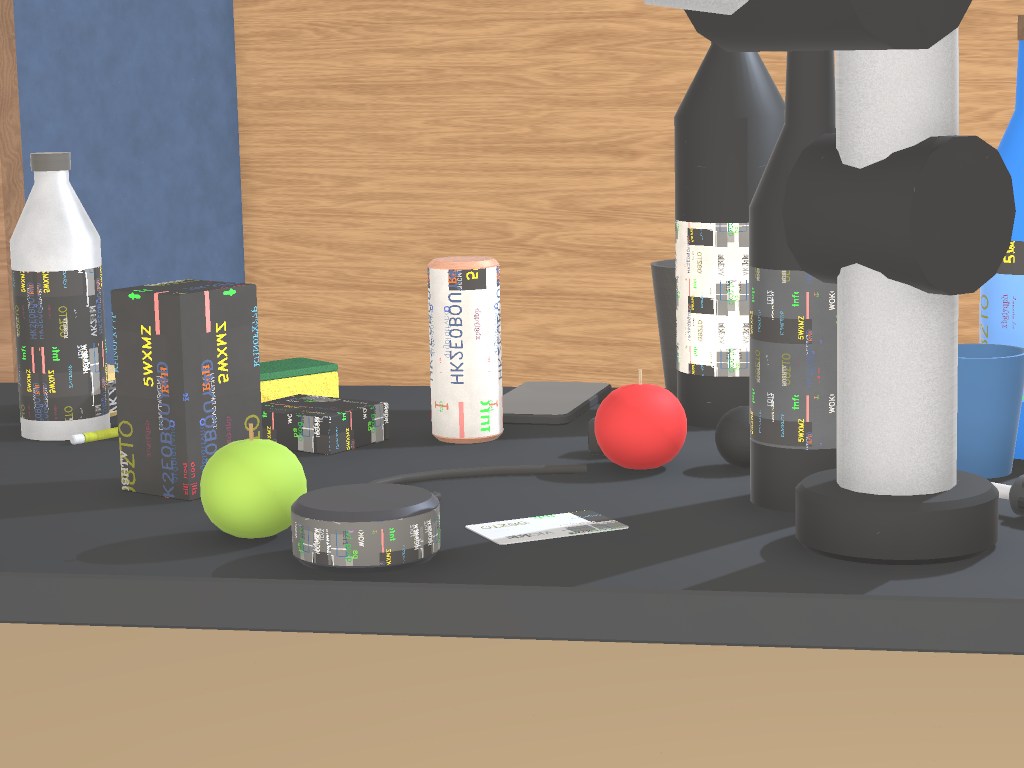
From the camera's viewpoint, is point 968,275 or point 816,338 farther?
point 816,338

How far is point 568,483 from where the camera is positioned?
4.612 ft

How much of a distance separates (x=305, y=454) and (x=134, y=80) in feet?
11.391

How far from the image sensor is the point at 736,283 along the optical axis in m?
1.568

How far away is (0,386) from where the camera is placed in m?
1.873

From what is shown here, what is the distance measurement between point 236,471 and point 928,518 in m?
0.400

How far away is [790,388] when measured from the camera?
1293mm

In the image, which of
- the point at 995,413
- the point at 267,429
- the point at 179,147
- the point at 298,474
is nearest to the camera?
the point at 298,474

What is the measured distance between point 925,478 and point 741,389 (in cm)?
40.5

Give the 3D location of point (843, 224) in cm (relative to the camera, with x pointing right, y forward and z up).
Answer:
(18.3, 116.6, 8.8)

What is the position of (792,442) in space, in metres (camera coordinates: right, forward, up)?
(0.172, 1.298, -0.036)

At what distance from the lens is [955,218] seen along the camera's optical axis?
1150 millimetres

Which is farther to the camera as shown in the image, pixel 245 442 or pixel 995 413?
pixel 995 413

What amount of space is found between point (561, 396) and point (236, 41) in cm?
362.3

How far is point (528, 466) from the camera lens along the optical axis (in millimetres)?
1434

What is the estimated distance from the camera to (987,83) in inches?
167.00

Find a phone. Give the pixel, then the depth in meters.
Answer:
[551,402], 1.674 meters

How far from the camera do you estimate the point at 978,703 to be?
9.696 feet
